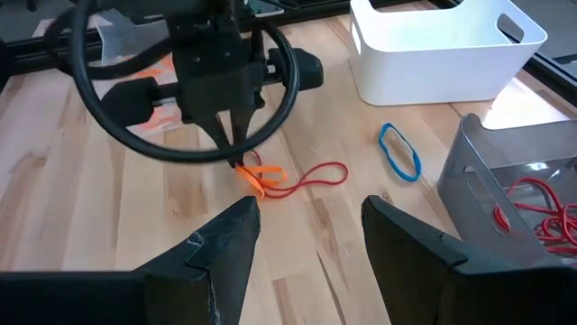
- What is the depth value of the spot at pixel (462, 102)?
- Roughly 370 mm from the viewpoint.
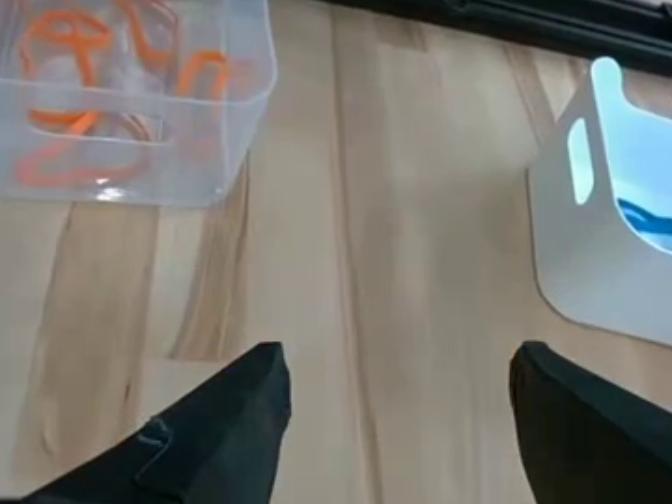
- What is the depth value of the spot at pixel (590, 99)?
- Roughly 329 mm from the viewpoint.
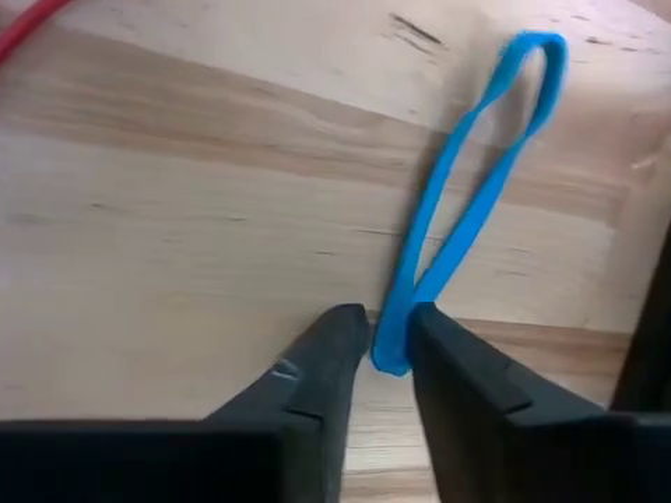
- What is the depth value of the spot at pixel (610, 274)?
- Roughly 129 mm from the viewpoint.
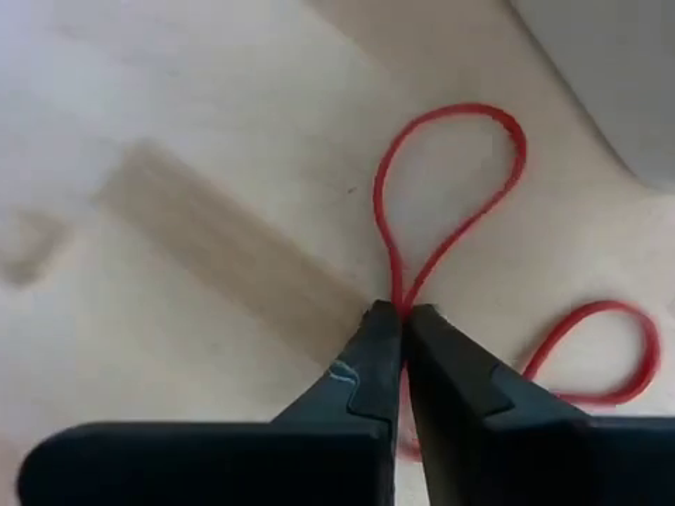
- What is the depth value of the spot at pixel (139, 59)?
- Roughly 100 mm from the viewpoint.
